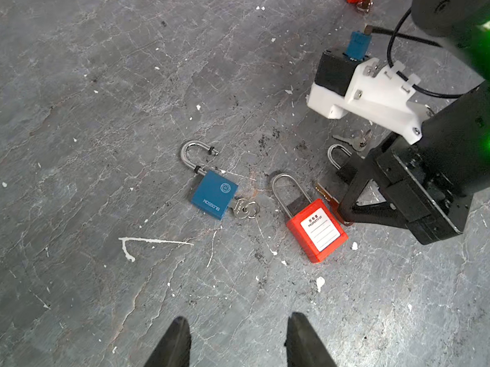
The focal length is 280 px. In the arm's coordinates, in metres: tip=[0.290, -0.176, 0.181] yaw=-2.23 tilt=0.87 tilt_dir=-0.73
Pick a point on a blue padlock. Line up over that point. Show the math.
Blue padlock: at (215, 191)
Spot straight below the gripper: (220, 315)
Error right in the image ≈ -0.007 m
Error up in the image ≈ 0.104 m
Image right, in the arm's axes = (cos(yaw), sin(yaw)) = (cos(-2.23), sin(-2.23)) = (-0.612, -0.790)
Image up, in the arm's axes = (-sin(yaw), cos(yaw)) = (0.790, -0.612)
Move = error right × image right + error up × image up = -0.007 × (-0.612, -0.790) + 0.104 × (0.790, -0.612) = (0.086, -0.058) m
Goal = tip + move = (0.290, -0.176) + (0.086, -0.058) = (0.376, -0.234) m
Distance to move = √(0.086² + (-0.058)²) = 0.104 m
Lined up before moving (within 0.02 m)? 0.104 ≥ 0.02, so no
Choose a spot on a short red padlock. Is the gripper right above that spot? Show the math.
Short red padlock: at (318, 232)
Spot straight below the gripper: (220, 315)
Error right in the image ≈ 0.092 m
Error up in the image ≈ 0.066 m
Image right, in the arm's axes = (cos(yaw), sin(yaw)) = (cos(-2.23), sin(-2.23)) = (-0.612, -0.790)
Image up, in the arm's axes = (-sin(yaw), cos(yaw)) = (0.790, -0.612)
Move = error right × image right + error up × image up = 0.092 × (-0.612, -0.790) + 0.066 × (0.790, -0.612) = (-0.004, -0.113) m
Goal = tip + move = (0.290, -0.176) + (-0.004, -0.113) = (0.286, -0.289) m
Distance to move = √((-0.004)² + (-0.113)²) = 0.113 m
Lined up (within 0.02 m)? 0.113 ≥ 0.02, so no
